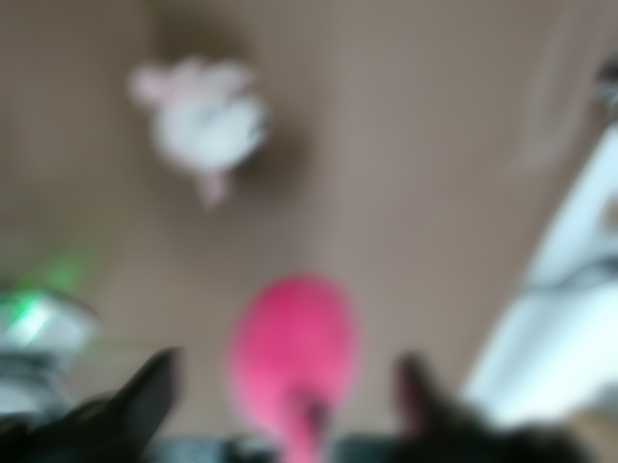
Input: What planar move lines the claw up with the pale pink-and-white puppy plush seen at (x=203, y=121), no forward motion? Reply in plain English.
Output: To face the pale pink-and-white puppy plush seen at (x=203, y=121) head-on, the hand should translate 10.6 cm to the left and 16.3 cm up.
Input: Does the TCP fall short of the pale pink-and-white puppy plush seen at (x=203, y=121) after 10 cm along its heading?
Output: Yes
